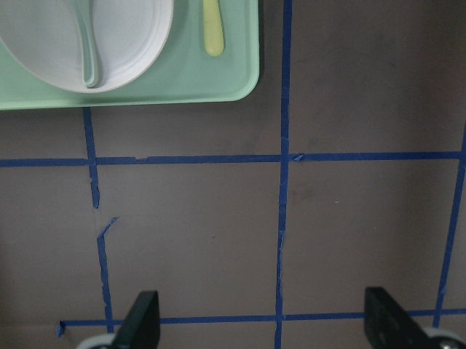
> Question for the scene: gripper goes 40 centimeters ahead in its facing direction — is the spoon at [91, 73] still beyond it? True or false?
false
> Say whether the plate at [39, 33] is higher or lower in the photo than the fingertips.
higher
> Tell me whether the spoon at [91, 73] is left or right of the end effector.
left
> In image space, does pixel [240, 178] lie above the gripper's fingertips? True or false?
true
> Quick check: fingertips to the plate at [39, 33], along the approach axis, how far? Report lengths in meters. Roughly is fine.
0.24 meters
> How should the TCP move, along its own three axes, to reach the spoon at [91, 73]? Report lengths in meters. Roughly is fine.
left by 0.18 meters, up by 0.15 meters, forward by 0.25 meters
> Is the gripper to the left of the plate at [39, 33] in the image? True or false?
false
